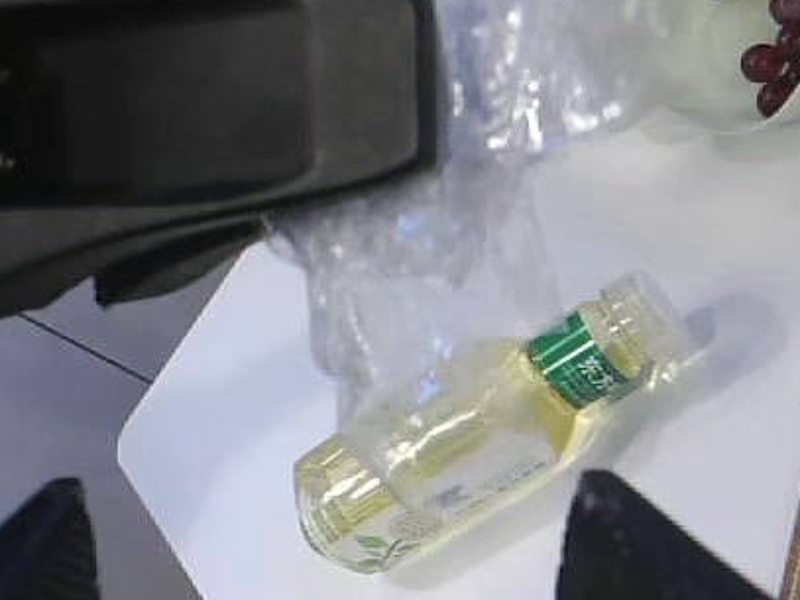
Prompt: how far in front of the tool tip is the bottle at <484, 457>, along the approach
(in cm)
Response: Approx. 28 cm.

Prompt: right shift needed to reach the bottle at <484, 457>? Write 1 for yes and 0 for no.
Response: 1

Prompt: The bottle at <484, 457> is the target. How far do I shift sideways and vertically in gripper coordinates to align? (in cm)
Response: Right by 8 cm / down by 18 cm.

